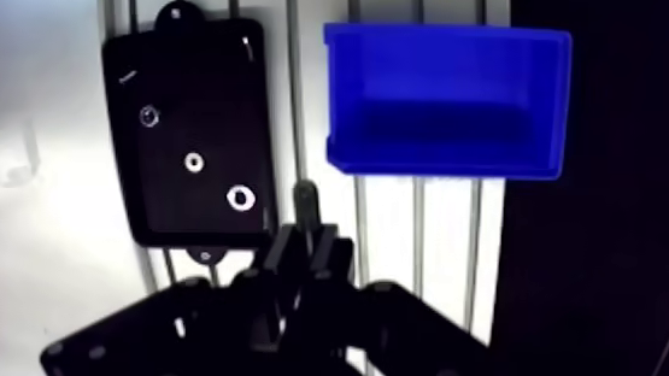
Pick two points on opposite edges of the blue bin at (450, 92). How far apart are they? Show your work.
Real span ~ 17.0 cm
Edge pixels: (331, 97), (567, 104)
Apparent span = sqrt((567 - 331)**2 + (104 - 97)**2) = 236 px
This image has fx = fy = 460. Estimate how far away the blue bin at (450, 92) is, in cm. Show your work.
Depth = focal length * real span / apparent span = 460 * 17.0 / 236 = 33.1 cm
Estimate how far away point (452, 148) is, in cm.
34.8
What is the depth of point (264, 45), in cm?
35.3
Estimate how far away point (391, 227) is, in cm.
40.6
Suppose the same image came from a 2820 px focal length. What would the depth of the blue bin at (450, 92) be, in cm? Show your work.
Depth = focal length * real span / apparent span = 2820 * 17.0 / 236 = 203.1 cm
